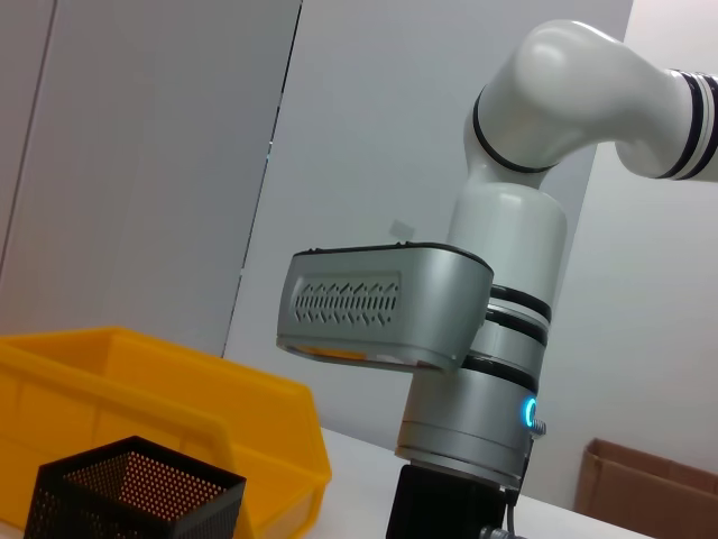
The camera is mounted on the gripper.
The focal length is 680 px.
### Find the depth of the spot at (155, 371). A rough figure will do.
about 57 cm

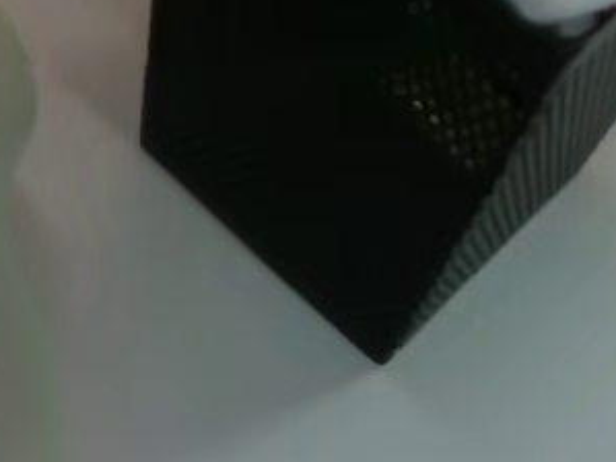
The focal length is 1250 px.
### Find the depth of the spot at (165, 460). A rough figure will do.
about 25 cm

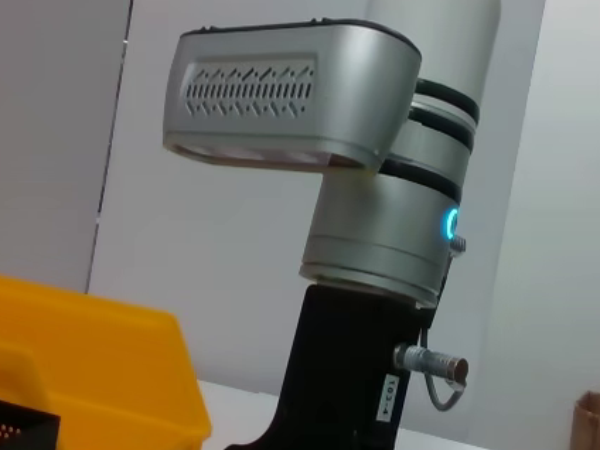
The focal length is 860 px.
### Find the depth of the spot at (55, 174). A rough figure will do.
about 80 cm

